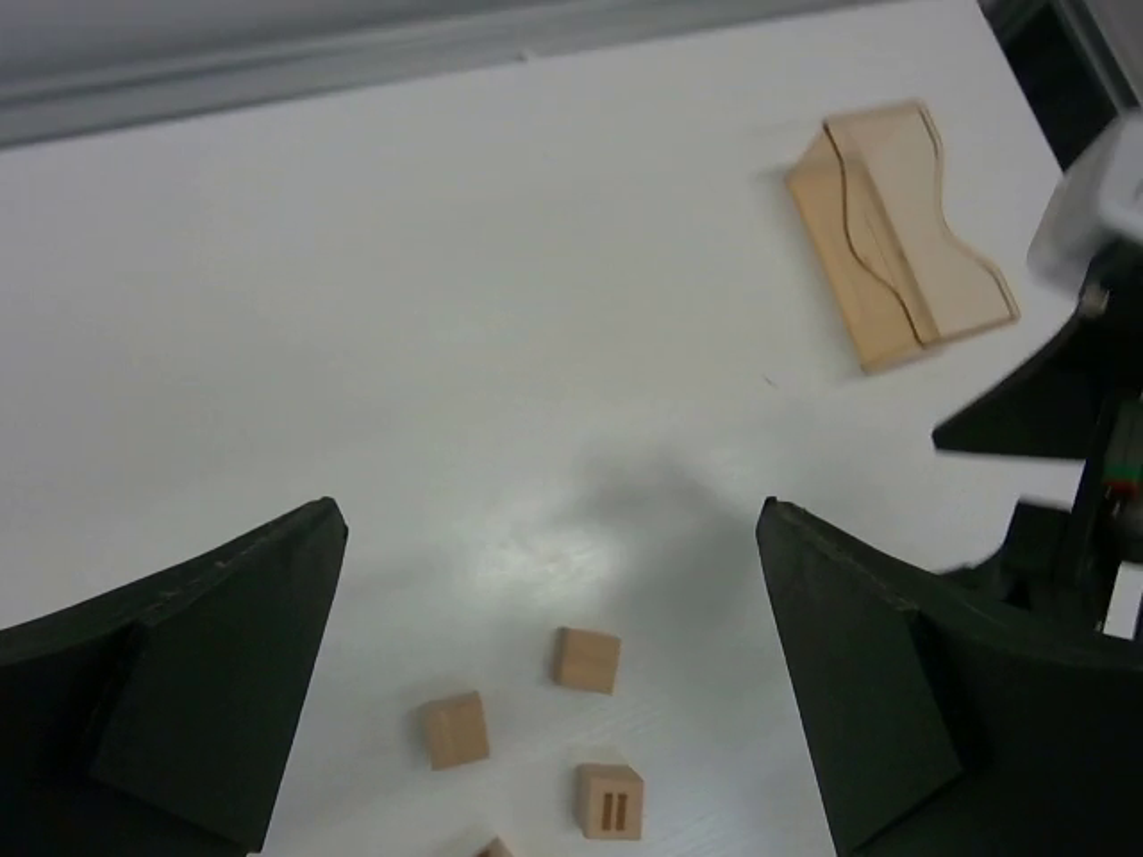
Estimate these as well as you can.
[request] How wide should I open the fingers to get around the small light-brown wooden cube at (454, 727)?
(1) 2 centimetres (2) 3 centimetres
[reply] 2
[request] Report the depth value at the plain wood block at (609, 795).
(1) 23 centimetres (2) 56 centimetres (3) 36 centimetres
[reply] 3
